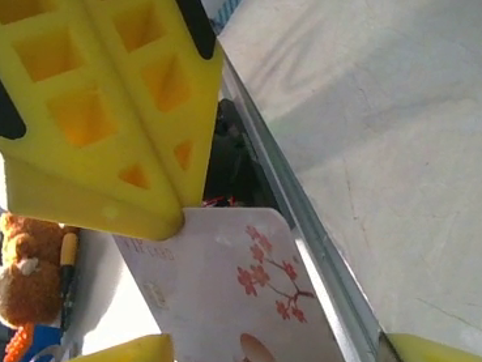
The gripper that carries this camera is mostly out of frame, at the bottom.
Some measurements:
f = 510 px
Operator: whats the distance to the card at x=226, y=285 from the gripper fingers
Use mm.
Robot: 17mm
